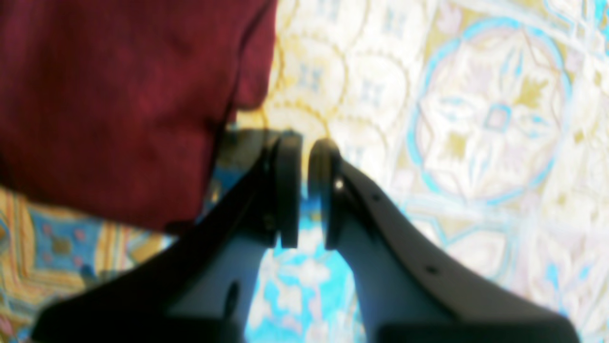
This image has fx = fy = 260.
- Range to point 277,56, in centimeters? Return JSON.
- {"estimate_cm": 10.9}
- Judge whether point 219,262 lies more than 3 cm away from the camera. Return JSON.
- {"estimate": true}
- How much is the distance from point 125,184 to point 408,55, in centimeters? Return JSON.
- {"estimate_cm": 13.6}
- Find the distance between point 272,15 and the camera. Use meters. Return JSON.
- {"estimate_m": 0.105}
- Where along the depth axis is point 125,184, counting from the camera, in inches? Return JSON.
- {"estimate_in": 4.4}
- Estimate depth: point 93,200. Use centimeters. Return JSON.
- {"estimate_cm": 11.2}
